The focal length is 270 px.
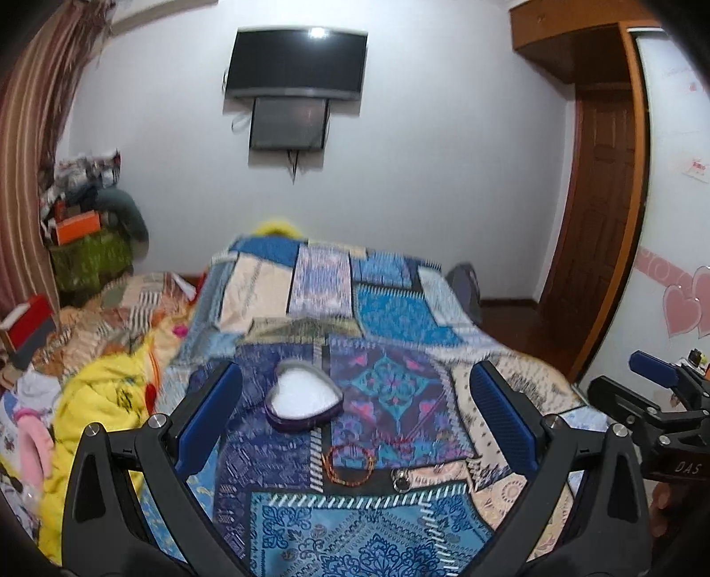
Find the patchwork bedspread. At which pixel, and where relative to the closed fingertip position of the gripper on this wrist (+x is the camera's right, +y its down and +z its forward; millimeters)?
[391,320], offset (92, 54, 574)

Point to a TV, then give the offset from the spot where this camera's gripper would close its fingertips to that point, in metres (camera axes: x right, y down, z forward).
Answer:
(296, 62), offset (-0.313, -1.212, 0.923)

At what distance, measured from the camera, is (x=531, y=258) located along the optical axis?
74.52 inches

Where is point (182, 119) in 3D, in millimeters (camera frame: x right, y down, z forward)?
(-998, -960, 1110)

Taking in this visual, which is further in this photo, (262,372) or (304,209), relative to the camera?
(304,209)

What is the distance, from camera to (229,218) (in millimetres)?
1426

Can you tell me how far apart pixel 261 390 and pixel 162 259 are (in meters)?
1.59

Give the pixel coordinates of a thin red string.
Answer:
[424, 419]

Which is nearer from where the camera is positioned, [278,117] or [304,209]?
[278,117]

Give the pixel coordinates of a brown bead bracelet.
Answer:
(349, 462)

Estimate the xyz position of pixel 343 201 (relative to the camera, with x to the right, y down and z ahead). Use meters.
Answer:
(-0.071, -0.480, 1.502)

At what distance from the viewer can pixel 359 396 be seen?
364 mm

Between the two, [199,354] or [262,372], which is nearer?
[262,372]

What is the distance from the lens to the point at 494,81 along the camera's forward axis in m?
1.26

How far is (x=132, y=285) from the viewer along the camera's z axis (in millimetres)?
833

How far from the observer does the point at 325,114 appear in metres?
1.21

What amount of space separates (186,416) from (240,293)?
62.1 cm

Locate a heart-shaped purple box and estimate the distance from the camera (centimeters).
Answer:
(305, 396), 33.2 centimeters

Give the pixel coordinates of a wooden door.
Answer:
(595, 213)

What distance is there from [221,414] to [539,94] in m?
2.41

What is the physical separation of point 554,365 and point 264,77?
7.959 ft

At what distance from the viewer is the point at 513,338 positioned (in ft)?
5.40

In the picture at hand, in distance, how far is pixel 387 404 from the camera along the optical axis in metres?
0.36
